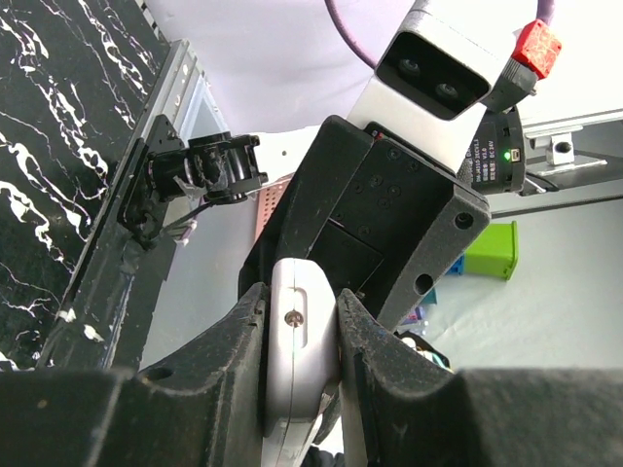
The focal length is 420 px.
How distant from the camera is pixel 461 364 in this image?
2.601 metres

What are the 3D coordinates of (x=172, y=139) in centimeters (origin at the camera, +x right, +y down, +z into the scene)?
(-20.3, -13.8, 61.6)

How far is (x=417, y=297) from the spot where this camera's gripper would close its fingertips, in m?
0.067

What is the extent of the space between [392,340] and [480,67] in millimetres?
119

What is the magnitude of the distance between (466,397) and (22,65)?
47.8cm

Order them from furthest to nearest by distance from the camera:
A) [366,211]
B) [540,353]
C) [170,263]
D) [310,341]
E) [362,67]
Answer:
[540,353], [362,67], [170,263], [366,211], [310,341]

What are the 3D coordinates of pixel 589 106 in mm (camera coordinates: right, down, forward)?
(518, -237, 782)

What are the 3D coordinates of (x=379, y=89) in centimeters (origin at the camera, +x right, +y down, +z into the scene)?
(3.1, -6.6, 19.2)

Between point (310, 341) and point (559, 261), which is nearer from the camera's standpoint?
point (310, 341)

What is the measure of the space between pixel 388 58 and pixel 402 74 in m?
0.010

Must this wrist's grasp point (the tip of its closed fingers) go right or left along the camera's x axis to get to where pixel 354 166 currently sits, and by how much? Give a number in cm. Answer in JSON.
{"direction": "right", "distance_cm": 2.2}

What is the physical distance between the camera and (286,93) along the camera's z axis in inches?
31.36

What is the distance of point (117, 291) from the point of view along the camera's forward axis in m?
0.465

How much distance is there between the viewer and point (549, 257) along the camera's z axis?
2858 millimetres

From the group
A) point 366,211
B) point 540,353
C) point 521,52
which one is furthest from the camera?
point 540,353

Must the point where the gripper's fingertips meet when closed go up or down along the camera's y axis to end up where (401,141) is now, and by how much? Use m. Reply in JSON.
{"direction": "up", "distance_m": 0.061}

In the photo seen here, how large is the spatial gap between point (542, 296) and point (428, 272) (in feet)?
9.636

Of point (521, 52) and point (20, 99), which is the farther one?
point (20, 99)

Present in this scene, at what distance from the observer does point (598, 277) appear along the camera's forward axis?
2704 mm

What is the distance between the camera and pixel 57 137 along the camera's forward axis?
0.413 metres

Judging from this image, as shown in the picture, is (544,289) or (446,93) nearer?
(446,93)

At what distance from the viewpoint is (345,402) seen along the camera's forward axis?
96 millimetres

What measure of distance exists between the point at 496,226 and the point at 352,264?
2.919 metres

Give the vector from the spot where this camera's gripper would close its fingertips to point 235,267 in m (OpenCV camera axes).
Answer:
(-0.140, 0.044, 0.643)

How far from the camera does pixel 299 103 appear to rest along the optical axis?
2.667 ft

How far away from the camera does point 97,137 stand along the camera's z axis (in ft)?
1.545
